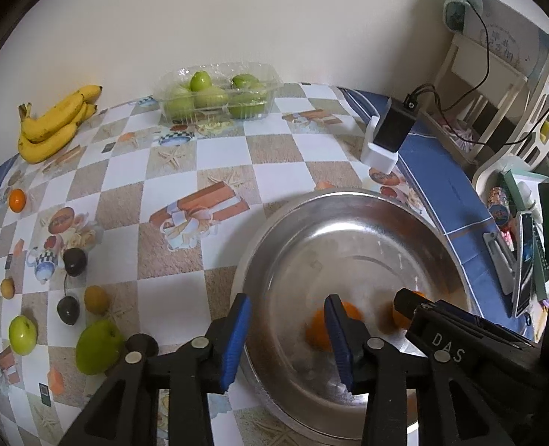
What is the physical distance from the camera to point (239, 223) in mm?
222

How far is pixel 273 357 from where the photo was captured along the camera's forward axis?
0.155 meters

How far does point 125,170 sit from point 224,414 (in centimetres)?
29.1

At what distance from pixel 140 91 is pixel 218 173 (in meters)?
0.313

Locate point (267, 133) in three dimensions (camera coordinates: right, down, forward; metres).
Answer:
(-0.010, -0.126, 0.306)

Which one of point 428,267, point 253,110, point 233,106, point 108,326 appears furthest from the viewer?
point 253,110

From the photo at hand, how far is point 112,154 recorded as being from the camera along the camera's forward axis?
0.260 metres

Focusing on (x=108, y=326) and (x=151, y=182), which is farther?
(x=151, y=182)

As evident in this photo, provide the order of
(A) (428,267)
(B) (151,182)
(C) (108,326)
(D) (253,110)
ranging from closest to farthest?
(C) (108,326)
(A) (428,267)
(B) (151,182)
(D) (253,110)

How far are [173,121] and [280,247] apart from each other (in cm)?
26.8

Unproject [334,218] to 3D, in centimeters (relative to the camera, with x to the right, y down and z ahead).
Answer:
(6.1, -0.5, 22.7)

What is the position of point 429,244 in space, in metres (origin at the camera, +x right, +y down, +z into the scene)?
(0.169, 0.020, 0.208)

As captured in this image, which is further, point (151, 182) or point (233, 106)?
point (233, 106)

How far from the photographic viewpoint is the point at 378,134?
10.44 inches

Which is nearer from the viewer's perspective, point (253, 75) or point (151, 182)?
point (151, 182)

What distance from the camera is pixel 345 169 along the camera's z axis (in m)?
0.285

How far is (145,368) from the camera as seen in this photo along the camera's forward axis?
0.196ft

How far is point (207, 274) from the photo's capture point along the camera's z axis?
0.625 feet

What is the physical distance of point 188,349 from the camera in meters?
0.070

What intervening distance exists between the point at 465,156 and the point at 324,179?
0.427m

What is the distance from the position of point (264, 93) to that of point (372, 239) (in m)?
0.238

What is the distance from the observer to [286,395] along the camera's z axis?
0.133 m

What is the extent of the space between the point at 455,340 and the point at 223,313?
6.47 inches
